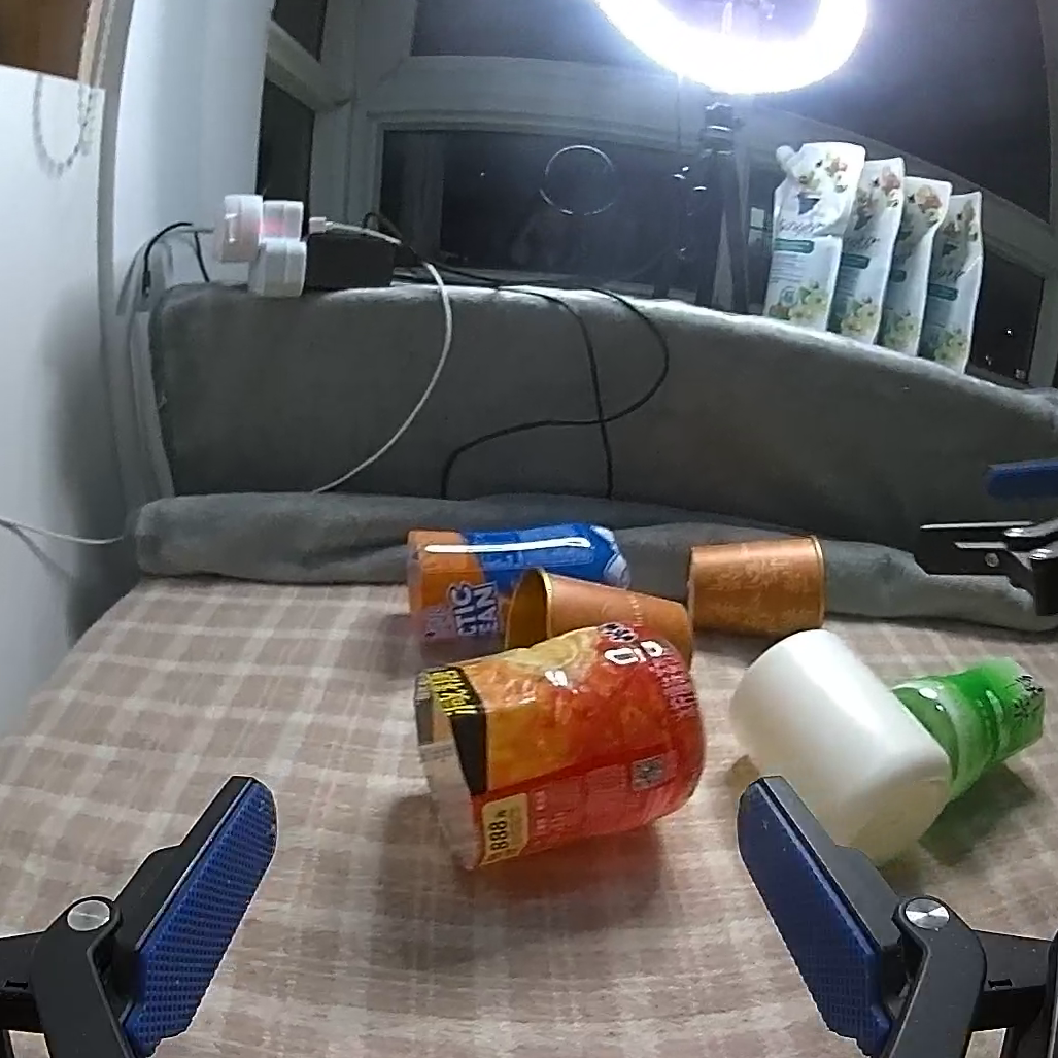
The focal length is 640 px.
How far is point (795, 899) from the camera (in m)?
0.085
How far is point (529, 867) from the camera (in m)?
0.240
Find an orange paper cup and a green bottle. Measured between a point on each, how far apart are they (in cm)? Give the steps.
Orange paper cup: at (549, 605), depth ≈ 29.2 cm
Green bottle: at (984, 712), depth ≈ 24.4 cm
Offset in the image plane ≈ 22.0 cm
Depth offset = 29.2 - 24.4 = 4.8 cm
Total distance = √(offset in the image plane² + depth offset²) = √(22.0² + 4.8²) = 22.5 cm
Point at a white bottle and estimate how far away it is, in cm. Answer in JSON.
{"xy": [813, 716], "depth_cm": 24.3}
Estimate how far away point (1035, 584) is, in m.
0.140
